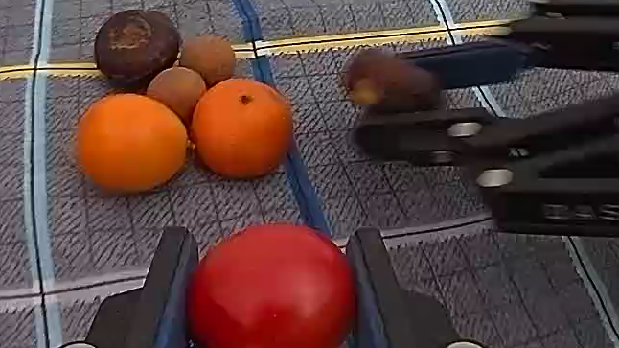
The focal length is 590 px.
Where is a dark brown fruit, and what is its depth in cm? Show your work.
Location: (135, 47)
Endpoints: (102, 71), (168, 18)
Apparent size = √((168 − 102)² + (71 − 18)²) = 85 px
True size ≈ 3.7 cm
Distance = focal length × true size / apparent size = 590 × 3.7 / 85 = 25.7 cm
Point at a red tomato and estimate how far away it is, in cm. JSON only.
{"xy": [268, 298], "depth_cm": 9.6}
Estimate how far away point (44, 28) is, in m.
0.280
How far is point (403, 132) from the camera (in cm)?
20.3
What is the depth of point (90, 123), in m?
0.205
